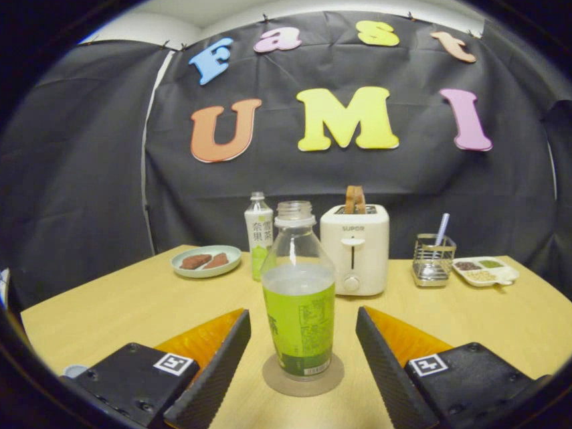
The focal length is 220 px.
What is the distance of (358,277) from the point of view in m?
0.362

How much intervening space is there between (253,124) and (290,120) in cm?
14.0

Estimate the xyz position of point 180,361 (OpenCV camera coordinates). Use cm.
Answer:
(-4.9, 7.2, 6.4)

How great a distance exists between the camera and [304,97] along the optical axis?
68.3cm

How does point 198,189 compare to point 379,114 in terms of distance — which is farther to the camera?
point 198,189

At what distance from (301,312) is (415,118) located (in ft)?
2.470

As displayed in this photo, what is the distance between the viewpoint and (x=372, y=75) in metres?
0.593

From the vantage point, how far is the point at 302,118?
2.266 feet

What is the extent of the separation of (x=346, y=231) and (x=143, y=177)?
39.15 inches

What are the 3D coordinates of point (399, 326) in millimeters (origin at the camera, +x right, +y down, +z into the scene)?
(67, 77, 100)

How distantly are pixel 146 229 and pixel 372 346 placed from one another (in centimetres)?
109.1

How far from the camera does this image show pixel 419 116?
0.556 meters

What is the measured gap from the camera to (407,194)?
1.977 feet

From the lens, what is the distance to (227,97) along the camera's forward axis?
763 millimetres

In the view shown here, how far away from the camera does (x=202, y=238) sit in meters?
0.837

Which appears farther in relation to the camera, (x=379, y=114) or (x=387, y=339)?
(x=379, y=114)

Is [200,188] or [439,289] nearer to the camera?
[439,289]
